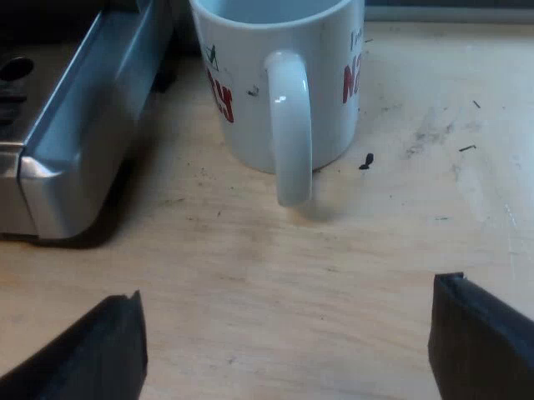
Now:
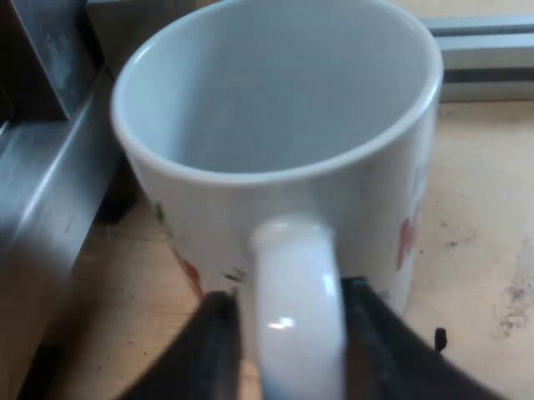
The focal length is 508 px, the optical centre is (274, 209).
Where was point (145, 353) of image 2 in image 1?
[188, 163]
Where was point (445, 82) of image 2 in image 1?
[395, 5]
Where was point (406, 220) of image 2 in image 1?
[347, 67]
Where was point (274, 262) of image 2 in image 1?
[273, 71]
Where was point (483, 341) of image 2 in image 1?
[394, 159]
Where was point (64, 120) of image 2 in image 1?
[137, 12]
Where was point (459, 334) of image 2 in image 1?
[380, 157]
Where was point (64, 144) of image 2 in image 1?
[139, 27]
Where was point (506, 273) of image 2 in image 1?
[416, 125]
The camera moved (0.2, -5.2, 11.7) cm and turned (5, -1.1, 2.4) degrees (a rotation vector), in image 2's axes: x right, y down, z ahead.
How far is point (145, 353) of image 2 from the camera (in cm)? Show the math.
In image 1: (188, 163)
Lens distortion: small
Without the rotation = (188, 163) rotated by (-5, 1.1, -2.4) degrees = (197, 211)
Parallax in y = 211 − 353 = -142 px
Pixels from centre = 211 − 209 = 2 px
Depth = (focal length × move down − pixels from centre × move ahead) ÷ parallax = (508 × (-5.2) − 2 × 11.7) ÷ (-142) = (-2641.6 − 23.4) ÷ (-142) = -2665 ÷ (-142) = 18.8 cm
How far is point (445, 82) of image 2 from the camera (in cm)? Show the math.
In image 1: (395, 5)
Lens distortion: small
Without the rotation = (395, 5) rotated by (-5, 1.1, -2.4) degrees = (394, 49)
Parallax in x = 394 − 445 = -51 px
Pixels from centre = 394 − 274 = 120 px
Depth = (focal length × move right − pixels from centre × move ahead) ÷ parallax = (508 × 0.2 − 120 × 11.7) ÷ (-51) = (101.6 − 1404) ÷ (-51) = -1302.4 ÷ (-51) = 25.5 cm
